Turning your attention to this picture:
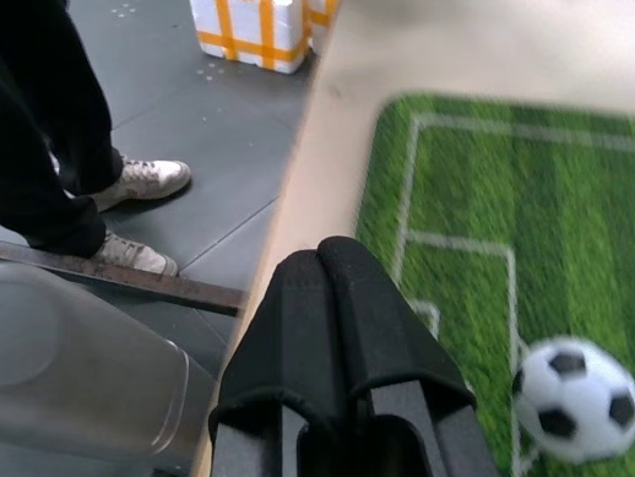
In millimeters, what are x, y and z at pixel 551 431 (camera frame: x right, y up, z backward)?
(50, -41, -106)

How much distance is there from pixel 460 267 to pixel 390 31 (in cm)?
11.3

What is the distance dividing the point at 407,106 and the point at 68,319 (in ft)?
0.78

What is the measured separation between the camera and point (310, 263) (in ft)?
0.28

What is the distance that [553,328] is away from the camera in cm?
12.8

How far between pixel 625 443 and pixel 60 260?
86.8cm

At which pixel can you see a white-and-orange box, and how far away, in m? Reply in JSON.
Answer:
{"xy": [264, 4], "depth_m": 0.934}

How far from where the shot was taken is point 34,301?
10.75 inches

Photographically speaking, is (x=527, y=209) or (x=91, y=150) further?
(x=91, y=150)

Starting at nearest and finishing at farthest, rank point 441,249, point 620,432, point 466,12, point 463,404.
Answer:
1. point 463,404
2. point 620,432
3. point 441,249
4. point 466,12

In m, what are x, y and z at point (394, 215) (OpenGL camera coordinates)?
(0.023, 0.007, -0.147)

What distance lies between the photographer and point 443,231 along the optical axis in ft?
0.47

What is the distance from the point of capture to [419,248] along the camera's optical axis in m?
0.14

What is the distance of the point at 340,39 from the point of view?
196mm

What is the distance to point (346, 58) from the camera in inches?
7.47

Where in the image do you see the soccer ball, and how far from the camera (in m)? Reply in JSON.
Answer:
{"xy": [576, 399], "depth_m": 0.104}

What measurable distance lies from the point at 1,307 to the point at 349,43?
0.23 meters

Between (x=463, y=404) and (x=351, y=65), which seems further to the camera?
(x=351, y=65)

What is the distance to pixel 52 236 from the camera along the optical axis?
0.76m
